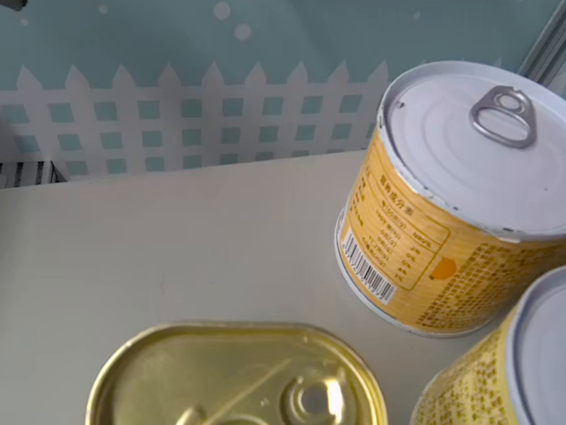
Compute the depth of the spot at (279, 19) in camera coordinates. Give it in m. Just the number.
0.59

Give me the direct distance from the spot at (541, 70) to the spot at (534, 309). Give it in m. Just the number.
0.71

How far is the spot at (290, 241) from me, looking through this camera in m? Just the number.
0.19

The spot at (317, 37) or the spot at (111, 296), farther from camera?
spot at (317, 37)

